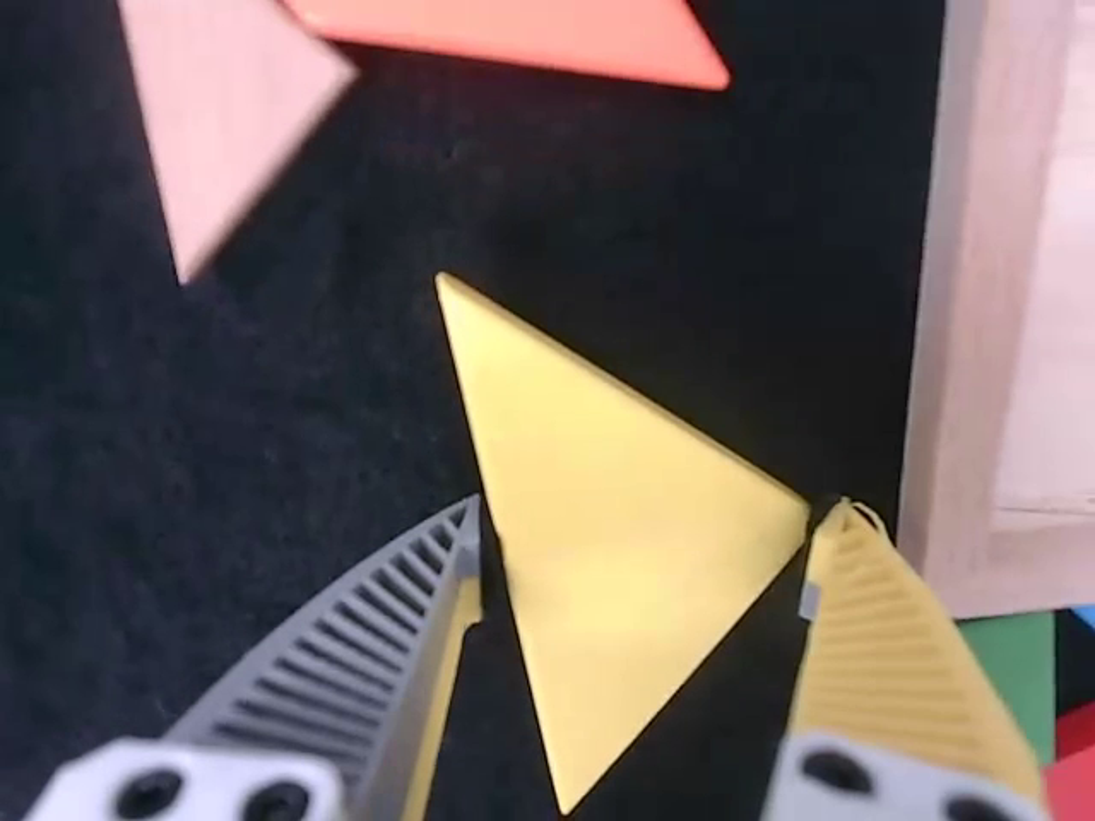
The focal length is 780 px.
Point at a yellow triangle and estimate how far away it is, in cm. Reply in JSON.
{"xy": [644, 537], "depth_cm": 11.5}
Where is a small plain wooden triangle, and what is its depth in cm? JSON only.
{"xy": [236, 84], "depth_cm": 9.4}
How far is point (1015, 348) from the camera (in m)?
0.110
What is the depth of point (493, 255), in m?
0.107
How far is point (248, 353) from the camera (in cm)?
11.2
